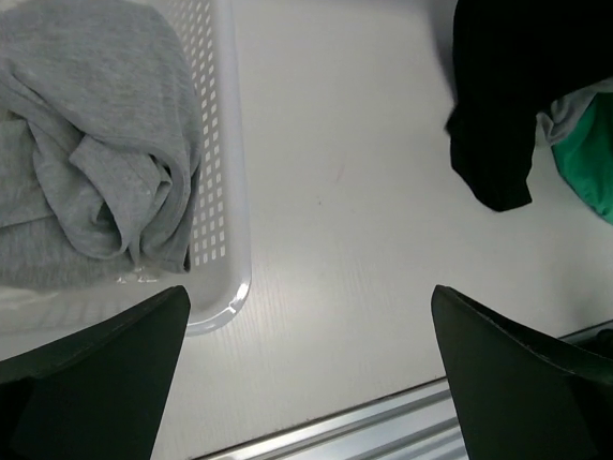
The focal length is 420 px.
Given 10 centimetres, is the shirt seen at (96, 141) nearer the camera than that? (yes/no)

No.

If I'm looking through this camera, how far away is pixel (474, 276)?

Around 49.6 centimetres.

Which sits closer to the camera, pixel (343, 430) or pixel (21, 449), in this frame?

Pixel (21, 449).

Estimate the distance between the camera and pixel (572, 418).

Around 6.6 centimetres.

Give me the depth of pixel (275, 374).

Around 37.5 centimetres.

How far away from the viewer does pixel (543, 340) sit?

Around 9.1 centimetres.

